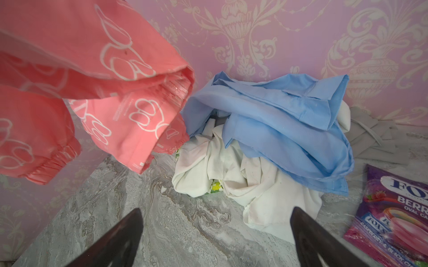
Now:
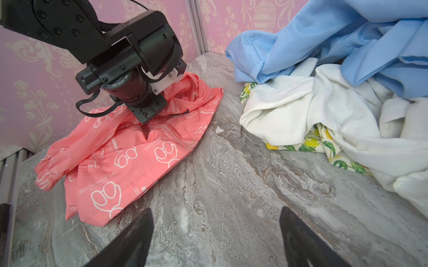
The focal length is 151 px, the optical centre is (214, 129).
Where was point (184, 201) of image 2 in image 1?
[143, 259]
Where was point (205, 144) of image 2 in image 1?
[154, 205]
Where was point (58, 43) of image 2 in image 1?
moved
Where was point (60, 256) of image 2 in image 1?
out of view
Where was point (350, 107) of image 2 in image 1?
[231, 157]
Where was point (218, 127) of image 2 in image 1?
[162, 187]
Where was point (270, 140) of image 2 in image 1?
[190, 194]
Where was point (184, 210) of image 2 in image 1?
[144, 266]
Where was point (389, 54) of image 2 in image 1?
[231, 133]
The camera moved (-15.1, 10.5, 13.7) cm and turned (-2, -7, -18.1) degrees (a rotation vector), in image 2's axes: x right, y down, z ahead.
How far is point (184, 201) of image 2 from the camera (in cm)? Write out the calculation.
Same point in image 1: (143, 259)
Lens distortion: small, but non-square pixels can throw off triangulation
Depth ≈ 24.7 cm
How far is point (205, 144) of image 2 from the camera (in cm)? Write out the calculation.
Same point in image 1: (154, 205)
Lens distortion: small, but non-square pixels can throw off triangulation
Depth ≈ 32.0 cm
